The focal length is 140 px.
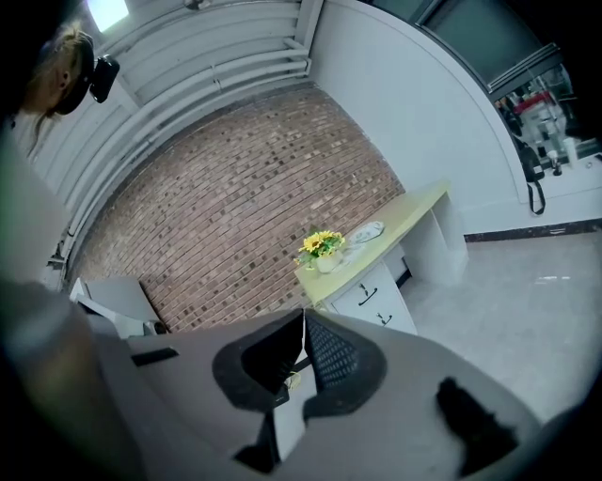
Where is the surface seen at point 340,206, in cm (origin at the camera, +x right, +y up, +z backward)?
(30.5, 29.6, -117.2)

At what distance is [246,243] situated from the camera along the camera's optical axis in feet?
3.355

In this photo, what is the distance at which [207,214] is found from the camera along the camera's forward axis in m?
0.977

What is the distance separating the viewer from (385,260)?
3.519 feet

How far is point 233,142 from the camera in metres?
1.041

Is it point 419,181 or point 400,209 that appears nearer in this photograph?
point 400,209

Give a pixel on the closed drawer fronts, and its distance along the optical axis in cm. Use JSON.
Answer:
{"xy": [364, 294], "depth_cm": 58.4}

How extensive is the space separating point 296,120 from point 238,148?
2.112ft

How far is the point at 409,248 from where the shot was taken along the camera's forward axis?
1.019 m

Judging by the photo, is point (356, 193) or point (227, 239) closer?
point (227, 239)

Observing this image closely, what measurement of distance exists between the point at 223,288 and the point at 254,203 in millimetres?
705

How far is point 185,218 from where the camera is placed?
3.089 feet

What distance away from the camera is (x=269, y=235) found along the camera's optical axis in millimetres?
1057

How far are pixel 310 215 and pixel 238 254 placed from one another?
636 millimetres

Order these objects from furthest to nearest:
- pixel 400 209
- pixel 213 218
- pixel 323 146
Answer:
1. pixel 323 146
2. pixel 213 218
3. pixel 400 209

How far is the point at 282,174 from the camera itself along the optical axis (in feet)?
3.614

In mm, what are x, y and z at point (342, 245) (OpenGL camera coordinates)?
(219, -27, -790)

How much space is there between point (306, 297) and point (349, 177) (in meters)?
1.118
